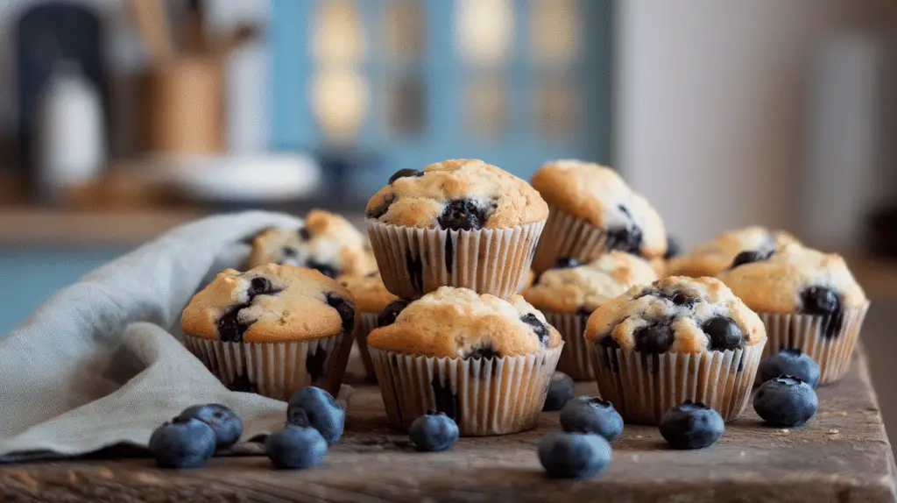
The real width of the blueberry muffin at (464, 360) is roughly 6.7cm.
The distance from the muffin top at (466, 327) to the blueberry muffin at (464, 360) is 1.2cm.
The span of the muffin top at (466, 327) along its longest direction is 6.8cm.
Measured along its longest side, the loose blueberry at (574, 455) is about 2.3cm.
